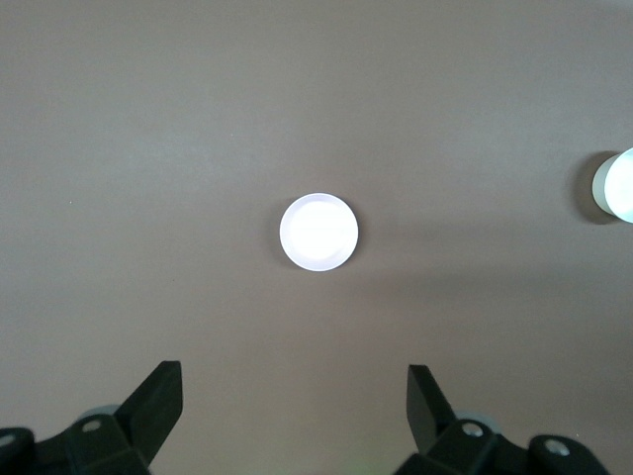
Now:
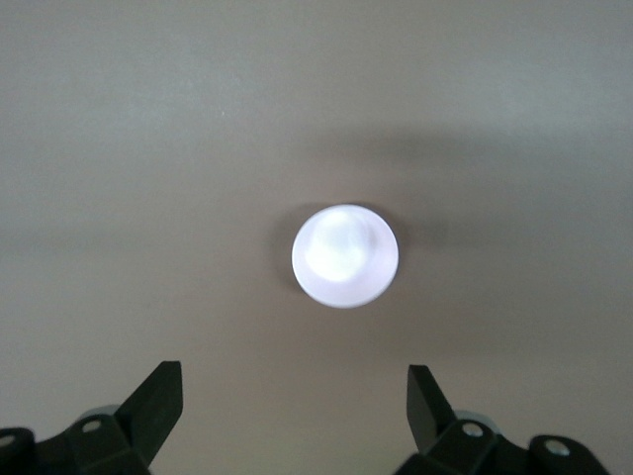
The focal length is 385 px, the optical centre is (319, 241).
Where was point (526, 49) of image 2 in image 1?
[440, 87]
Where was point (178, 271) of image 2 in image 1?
[199, 247]
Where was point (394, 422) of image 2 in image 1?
[366, 374]
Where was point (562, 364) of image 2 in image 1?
[498, 323]
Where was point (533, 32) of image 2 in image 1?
[443, 76]
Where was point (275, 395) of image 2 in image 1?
[270, 349]
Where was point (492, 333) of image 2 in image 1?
[438, 296]
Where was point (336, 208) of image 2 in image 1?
[313, 196]
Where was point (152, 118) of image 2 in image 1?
[187, 137]
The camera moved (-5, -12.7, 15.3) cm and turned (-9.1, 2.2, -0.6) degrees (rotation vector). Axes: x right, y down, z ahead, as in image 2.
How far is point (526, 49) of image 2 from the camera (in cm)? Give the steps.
In image 1: (440, 87)
Lens distortion: small
With the camera's turn undone = (440, 87) rotated by (9.1, -2.2, 0.6) degrees = (435, 14)
Disparity in x = 435 − 526 = -91 px
Pixels from centre = 435 − 319 = 116 px
Depth = (focal length × move right − pixels from centre × move ahead) ÷ disparity = (385 × (-5) − 116 × 15.3) ÷ (-91) = (-1925 − 1774.8) ÷ (-91) = -3699.8 ÷ (-91) = 40.7 cm
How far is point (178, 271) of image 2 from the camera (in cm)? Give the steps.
In image 1: (199, 247)
Lens distortion: small
With the camera's turn undone = (199, 247) rotated by (9.1, -2.2, 0.6) degrees = (181, 184)
Disparity in y = 184 − 271 = -87 px
Pixels from centre = 184 − 241 = -57 px
Depth = (focal length × move down − pixels from centre × move ahead) ÷ disparity = (385 × (-12.7) − (-57) × 15.3) ÷ (-87) = (-4889.5 − (-872.1)) ÷ (-87) = -4017.4 ÷ (-87) = 46.2 cm
